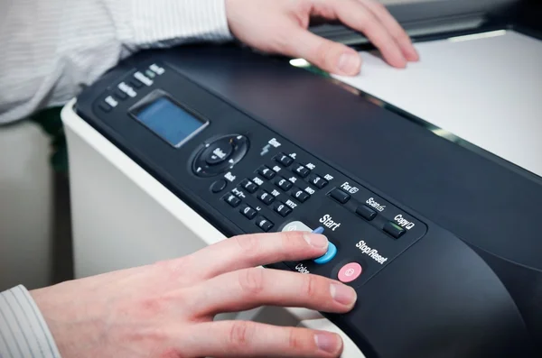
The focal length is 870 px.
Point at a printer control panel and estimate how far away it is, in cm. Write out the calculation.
Position in the image: (250, 173)
Edges: (101, 89), (399, 254)
Apparent size = sqrt((399 - 101)^2 + (254 - 89)^2) = 341 px
Real size: about 18.2 cm
Depth = focal length * real size / apparent size = 870 * 18.2 / 341 = 46.4 cm
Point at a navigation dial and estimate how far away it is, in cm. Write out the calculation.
Position in the image: (219, 155)
Edges: (192, 170), (247, 139)
Apparent size = sqrt((247 - 192)^2 + (170 - 139)^2) = 63 px
Real size: about 3.5 cm
Depth = focal length * real size / apparent size = 870 * 3.5 / 63 = 48.3 cm
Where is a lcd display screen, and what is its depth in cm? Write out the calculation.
Position in the image: (169, 120)
Edges: (137, 108), (197, 132)
Apparent size = sqrt((197 - 137)^2 + (132 - 108)^2) = 65 px
Real size: about 3.8 cm
Depth = focal length * real size / apparent size = 870 * 3.8 / 65 = 50.9 cm
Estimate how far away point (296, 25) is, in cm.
55.5
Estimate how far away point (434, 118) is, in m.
0.492
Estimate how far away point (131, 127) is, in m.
0.515
